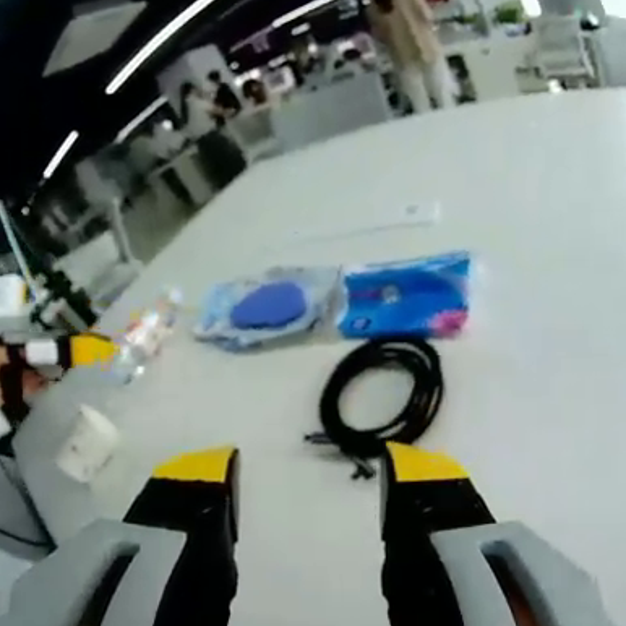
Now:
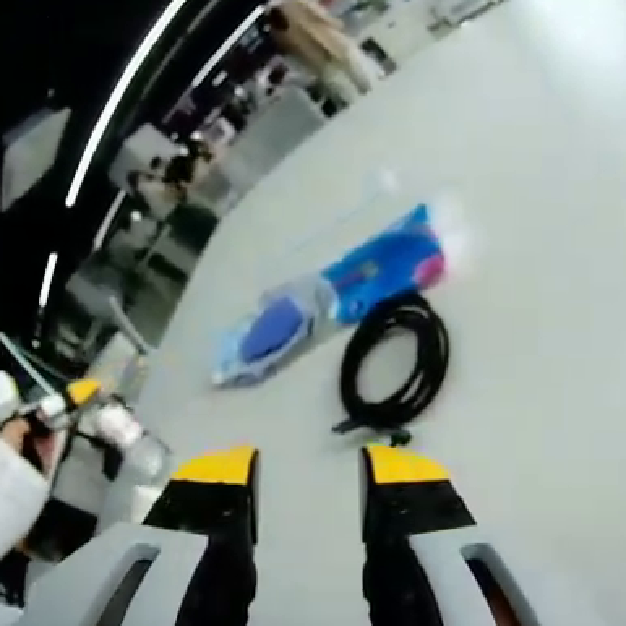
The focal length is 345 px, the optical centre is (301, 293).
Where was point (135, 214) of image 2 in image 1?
[166, 123]
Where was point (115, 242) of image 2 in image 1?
[138, 142]
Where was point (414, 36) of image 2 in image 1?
[502, 72]
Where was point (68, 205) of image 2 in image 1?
[108, 91]
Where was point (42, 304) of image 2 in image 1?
[46, 176]
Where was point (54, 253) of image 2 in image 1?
[75, 132]
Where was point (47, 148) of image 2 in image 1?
[110, 32]
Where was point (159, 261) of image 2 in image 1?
[172, 177]
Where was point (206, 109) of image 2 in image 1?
[276, 52]
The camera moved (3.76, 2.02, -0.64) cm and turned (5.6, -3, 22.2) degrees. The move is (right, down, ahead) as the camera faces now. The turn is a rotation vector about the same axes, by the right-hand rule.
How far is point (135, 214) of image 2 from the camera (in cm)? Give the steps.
Same point in image 1: (166, 123)
Lens distortion: too large to triangulate
Estimated depth ≈ 420.3 cm
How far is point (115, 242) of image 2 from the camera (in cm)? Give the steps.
Same point in image 1: (138, 142)
Lens distortion: too large to triangulate
Estimated depth ≈ 430.4 cm
